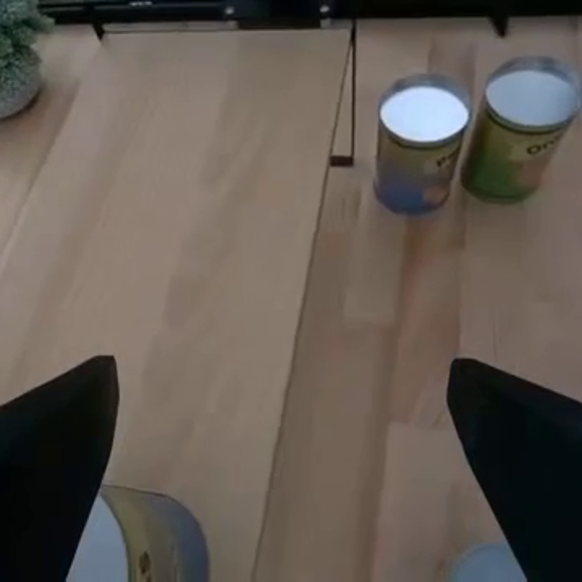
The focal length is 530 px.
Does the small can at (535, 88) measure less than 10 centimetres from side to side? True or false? True.
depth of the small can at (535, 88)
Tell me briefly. Close to 38.0 centimetres.
